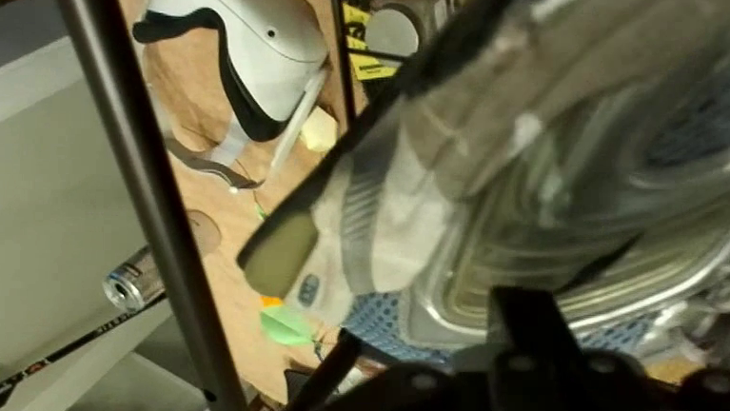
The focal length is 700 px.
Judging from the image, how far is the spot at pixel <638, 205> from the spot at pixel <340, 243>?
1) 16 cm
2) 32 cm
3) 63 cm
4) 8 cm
4
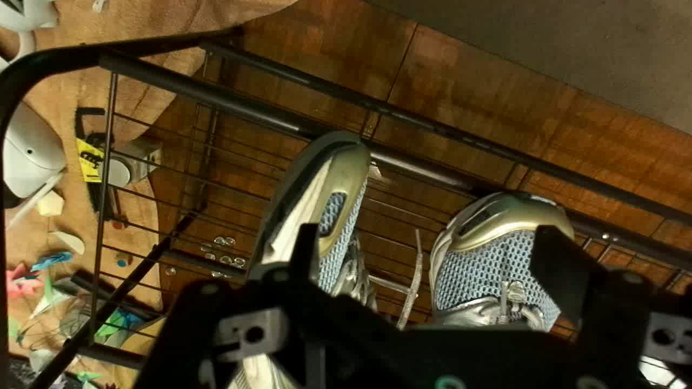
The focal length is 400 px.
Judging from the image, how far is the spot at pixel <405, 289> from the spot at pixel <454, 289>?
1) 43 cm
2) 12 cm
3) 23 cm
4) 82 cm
1
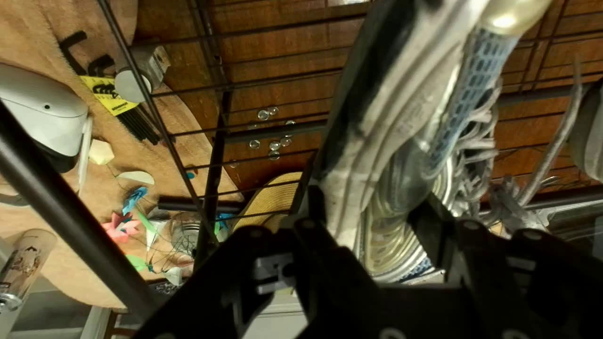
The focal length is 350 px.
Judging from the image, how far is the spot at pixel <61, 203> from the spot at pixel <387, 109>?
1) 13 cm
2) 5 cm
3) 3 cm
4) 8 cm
1
